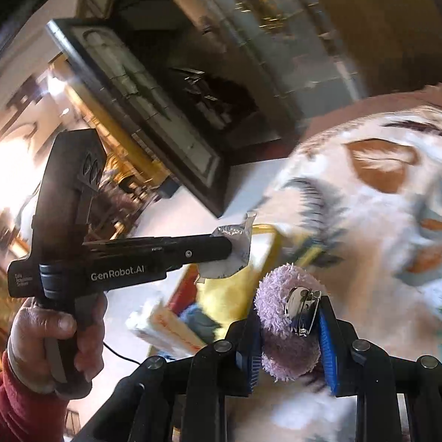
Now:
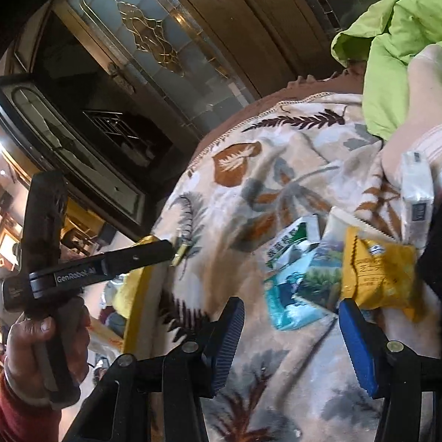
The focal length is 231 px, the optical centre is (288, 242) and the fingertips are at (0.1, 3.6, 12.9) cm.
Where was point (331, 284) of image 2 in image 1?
out of view
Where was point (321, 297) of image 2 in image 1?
out of view
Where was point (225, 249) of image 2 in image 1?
[386, 275]
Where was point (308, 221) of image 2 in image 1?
out of view
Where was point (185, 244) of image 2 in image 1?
[318, 247]
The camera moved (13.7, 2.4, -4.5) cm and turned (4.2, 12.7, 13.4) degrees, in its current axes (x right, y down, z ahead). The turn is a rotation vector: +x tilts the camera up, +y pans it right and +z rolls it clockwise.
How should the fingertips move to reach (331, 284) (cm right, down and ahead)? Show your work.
Same point in image 1: out of view, so can't triangulate
Estimated depth: about 17.3 cm
Right of the camera = (x - centre x) * depth / focal length = (331 - 288) * 17.3 / 231 = 3.2 cm
Down from the camera = (y - centre y) * depth / focal length = (284 - 242) * 17.3 / 231 = 3.1 cm
From the fingertips = (right, down, depth) - fingertips = (3.2, 3.1, 17.3) - (0.1, 3.6, 12.9) = (3.1, -0.5, 4.4) cm
Would closing now pinch that exact spot? no
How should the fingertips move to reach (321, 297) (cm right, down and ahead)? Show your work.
Same point in image 1: out of view, so can't triangulate
Estimated depth: about 17.0 cm
Right of the camera: about 2.4 cm
Down from the camera: about 4.2 cm
From the fingertips = (right, down, depth) - fingertips = (2.4, 4.2, 17.0) - (0.1, 3.6, 12.9) = (2.3, 0.6, 4.1) cm
Would closing now pinch that exact spot? no
